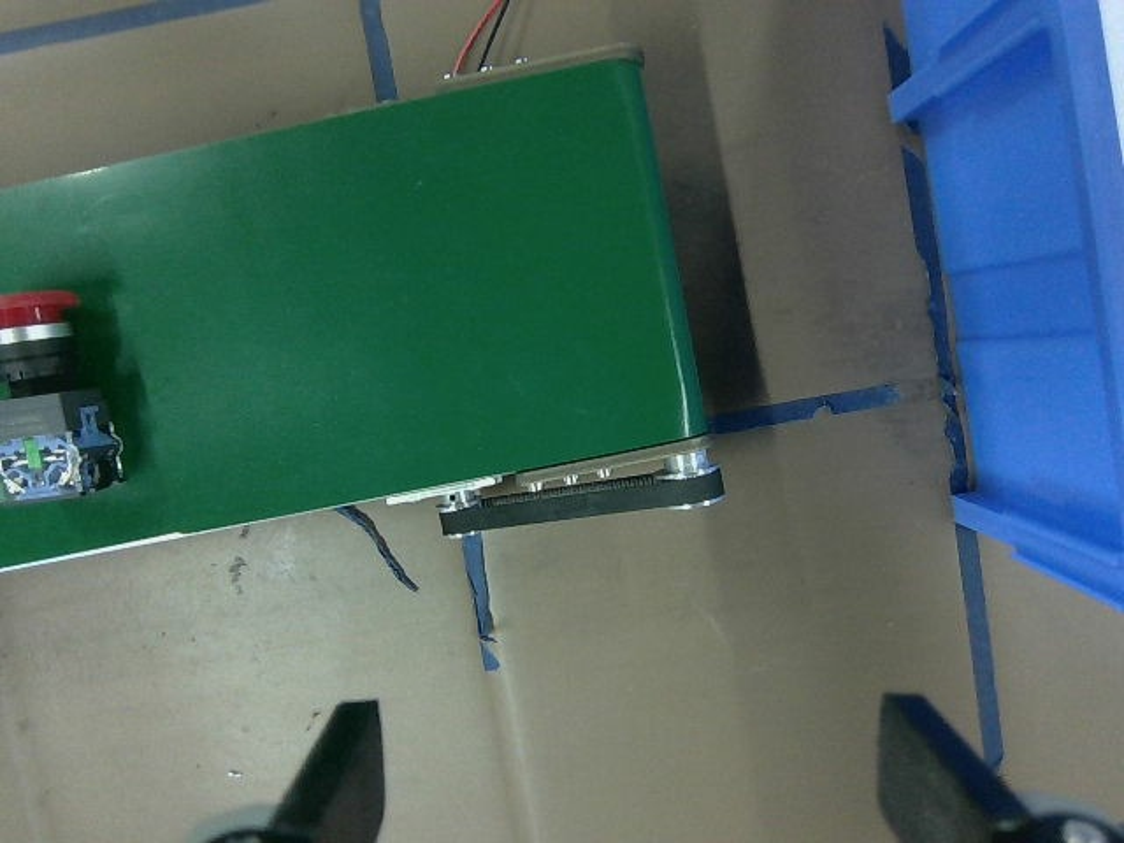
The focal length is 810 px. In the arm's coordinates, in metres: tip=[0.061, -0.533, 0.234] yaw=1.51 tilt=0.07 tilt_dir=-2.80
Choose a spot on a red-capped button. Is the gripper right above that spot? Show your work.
Red-capped button: pixel (25, 308)
Where the gripper would land: (606, 526)
Error right in the image ~ -0.220 m
Error up in the image ~ 0.103 m
Image right, in the arm's axes = (cos(yaw), sin(yaw)) = (cos(1.51), sin(1.51)) = (0.061, 0.998)
Image up, in the arm's axes = (-sin(yaw), cos(yaw)) = (-0.998, 0.061)
Move = error right * image right + error up * image up = -0.220 * (0.061, 0.998) + 0.103 * (-0.998, 0.061) = (-0.116, -0.213) m
Goal = tip + move = (0.061, -0.533) + (-0.116, -0.213) = (-0.055, -0.746) m
Distance to move = sqrt((-0.116)**2 + (-0.213)**2) = 0.243 m
Lined up (within 0.02 m)? 0.243 >= 0.02, so no
